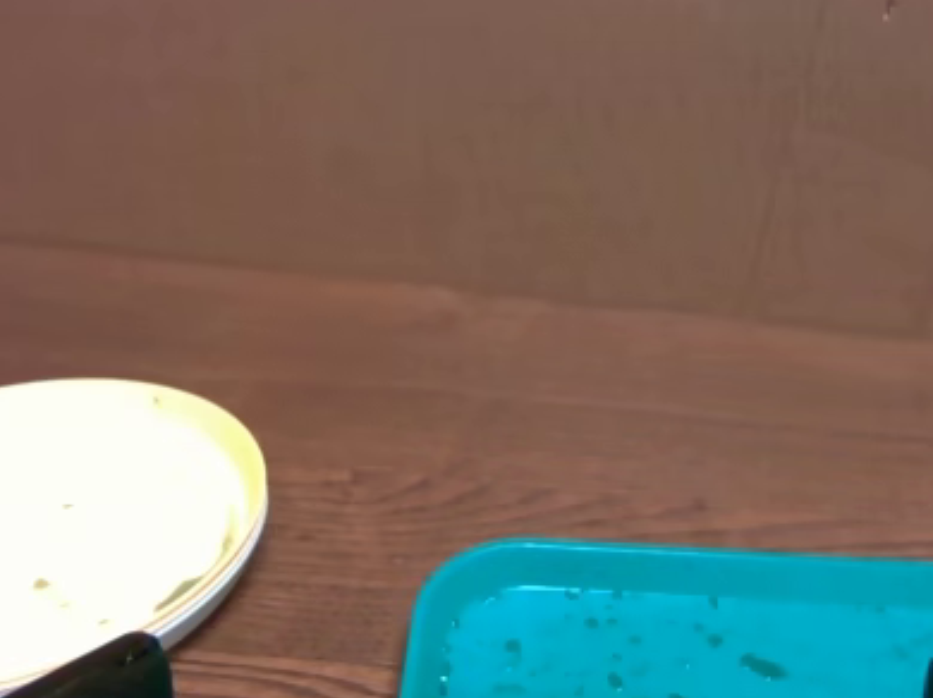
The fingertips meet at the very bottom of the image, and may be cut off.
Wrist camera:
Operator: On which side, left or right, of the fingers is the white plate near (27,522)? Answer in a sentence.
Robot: The lateral correction needed for the white plate near (27,522) is to the left.
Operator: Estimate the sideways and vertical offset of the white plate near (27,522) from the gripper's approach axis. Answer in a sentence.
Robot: The alignment correction needed for the white plate near (27,522) in the gripper's frame is 22.2 cm left and 11.8 cm down.
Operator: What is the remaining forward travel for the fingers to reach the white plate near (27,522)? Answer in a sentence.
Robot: Ignoring sideways offset, the white plate near (27,522) is ahead of the fingertips along the approach axis by 20.0 cm.
